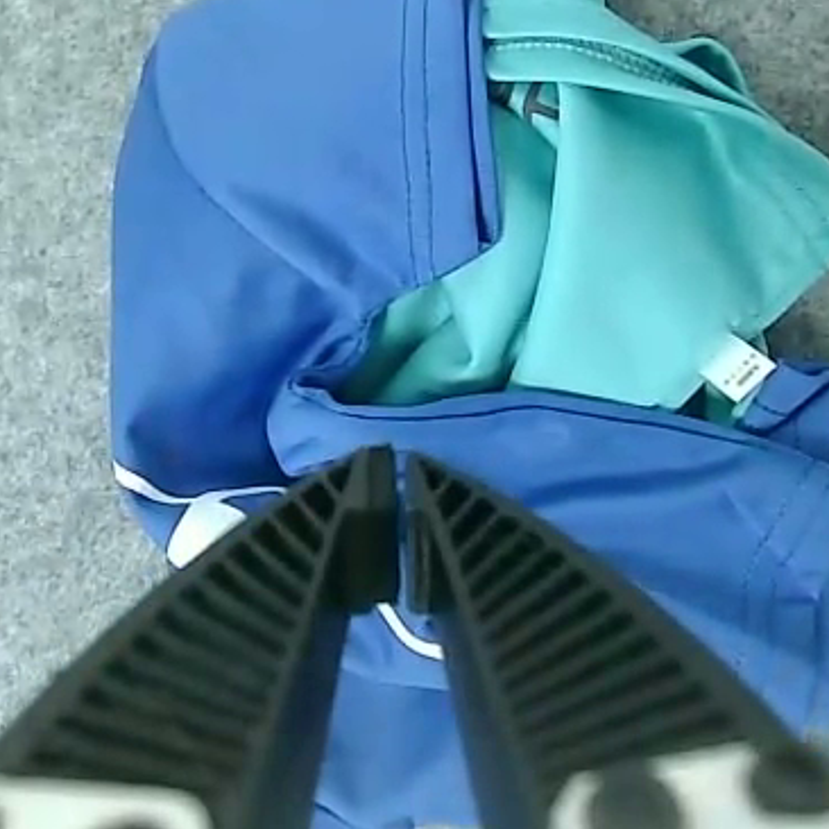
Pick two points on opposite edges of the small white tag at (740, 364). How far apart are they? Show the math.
True span: about 1.4 cm
Edge pixels: (720, 391), (753, 348)
Span in pixels = sqrt((753 - 720)^2 + (391 - 348)^2) = 54 px
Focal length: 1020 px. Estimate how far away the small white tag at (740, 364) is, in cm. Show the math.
Depth = focal length * true span / span in pixels = 1020 * 1.4 / 54 = 26.4 cm
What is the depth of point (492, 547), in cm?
11.0
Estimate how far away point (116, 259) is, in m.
0.28
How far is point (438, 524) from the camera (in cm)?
11.3
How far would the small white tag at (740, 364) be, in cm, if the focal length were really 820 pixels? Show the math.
Depth = focal length * true span / span in pixels = 820 * 1.4 / 54 = 21.3 cm
